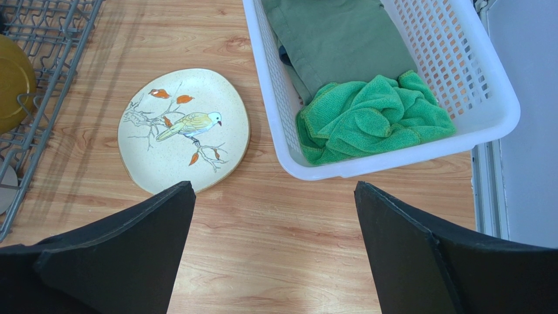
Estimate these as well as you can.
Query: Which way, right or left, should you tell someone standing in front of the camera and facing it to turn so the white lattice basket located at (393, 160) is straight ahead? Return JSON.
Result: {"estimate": "left"}
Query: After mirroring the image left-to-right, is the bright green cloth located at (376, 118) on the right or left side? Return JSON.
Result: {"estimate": "left"}
